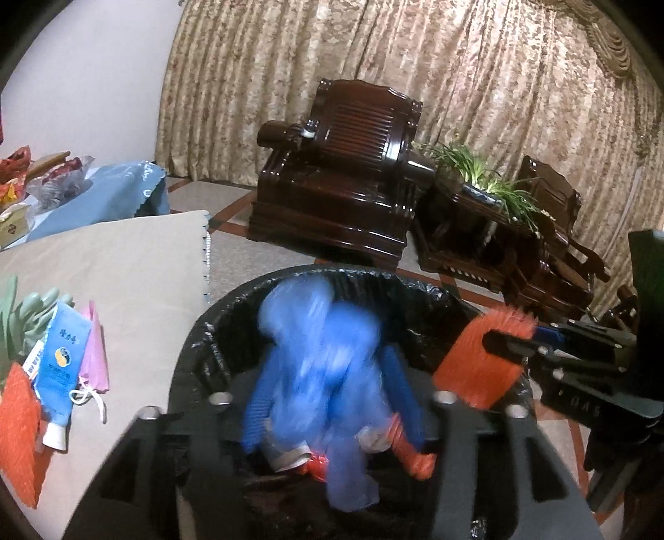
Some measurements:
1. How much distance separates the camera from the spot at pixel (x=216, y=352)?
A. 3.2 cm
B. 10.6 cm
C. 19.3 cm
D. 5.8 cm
C
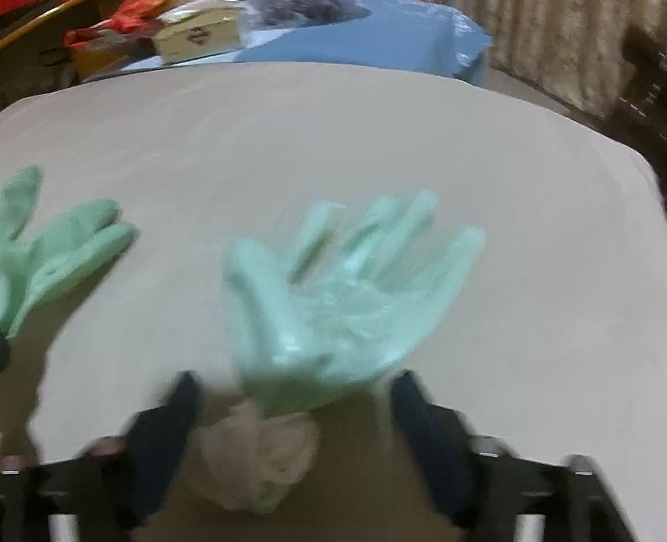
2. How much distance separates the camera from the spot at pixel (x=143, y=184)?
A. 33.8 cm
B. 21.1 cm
B
